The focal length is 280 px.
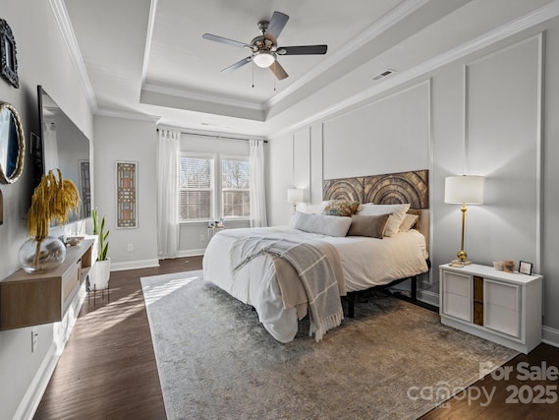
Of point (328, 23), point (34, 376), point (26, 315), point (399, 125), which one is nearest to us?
point (26, 315)

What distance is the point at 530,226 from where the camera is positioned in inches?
107

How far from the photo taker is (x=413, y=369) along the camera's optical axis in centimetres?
211

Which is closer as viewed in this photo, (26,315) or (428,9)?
(26,315)

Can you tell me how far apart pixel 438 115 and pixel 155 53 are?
11.7 feet

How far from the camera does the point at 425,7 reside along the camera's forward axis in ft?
8.82

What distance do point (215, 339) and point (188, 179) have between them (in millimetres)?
4355

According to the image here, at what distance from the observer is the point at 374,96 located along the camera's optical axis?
4.22 meters

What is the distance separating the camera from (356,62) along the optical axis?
11.4ft

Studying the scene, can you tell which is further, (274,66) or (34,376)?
(274,66)

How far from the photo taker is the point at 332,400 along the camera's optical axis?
5.82ft

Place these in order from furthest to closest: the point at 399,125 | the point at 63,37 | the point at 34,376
the point at 399,125, the point at 63,37, the point at 34,376

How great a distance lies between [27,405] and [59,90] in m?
2.43

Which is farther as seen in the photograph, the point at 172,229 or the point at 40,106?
the point at 172,229

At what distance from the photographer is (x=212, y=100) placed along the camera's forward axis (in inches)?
196

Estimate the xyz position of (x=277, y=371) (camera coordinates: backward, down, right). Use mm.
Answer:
(-2056, 1167, -18)

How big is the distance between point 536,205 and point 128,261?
5686 millimetres

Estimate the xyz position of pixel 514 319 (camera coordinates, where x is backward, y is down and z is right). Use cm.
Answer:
(-242, 89, 191)

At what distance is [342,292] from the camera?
8.90 feet

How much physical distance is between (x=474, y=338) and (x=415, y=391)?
113 cm

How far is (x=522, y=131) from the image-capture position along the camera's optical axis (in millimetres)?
2786

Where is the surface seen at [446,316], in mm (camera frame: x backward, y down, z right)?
(-2846, 1034, 1619)

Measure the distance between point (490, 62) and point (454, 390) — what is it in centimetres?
306
